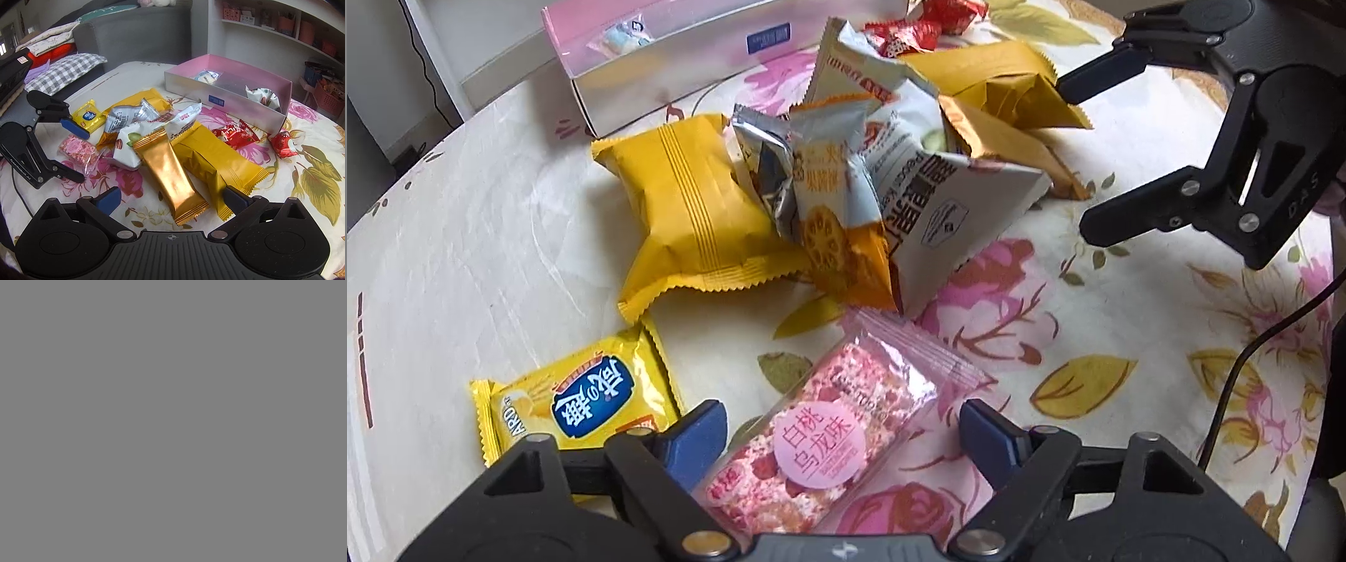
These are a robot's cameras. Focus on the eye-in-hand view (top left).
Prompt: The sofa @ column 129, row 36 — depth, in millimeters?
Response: Roughly 554 mm from the viewpoint.

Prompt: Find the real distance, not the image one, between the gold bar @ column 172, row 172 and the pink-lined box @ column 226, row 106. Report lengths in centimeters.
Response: I'd say 16.8 cm.

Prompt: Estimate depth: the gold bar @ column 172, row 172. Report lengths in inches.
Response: Approximately 6.6 in.

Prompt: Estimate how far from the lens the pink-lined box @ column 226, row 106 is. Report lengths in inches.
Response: Close to 10.4 in.

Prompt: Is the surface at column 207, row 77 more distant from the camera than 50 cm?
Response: No

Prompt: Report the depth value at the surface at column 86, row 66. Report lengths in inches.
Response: 16.9 in from the camera.

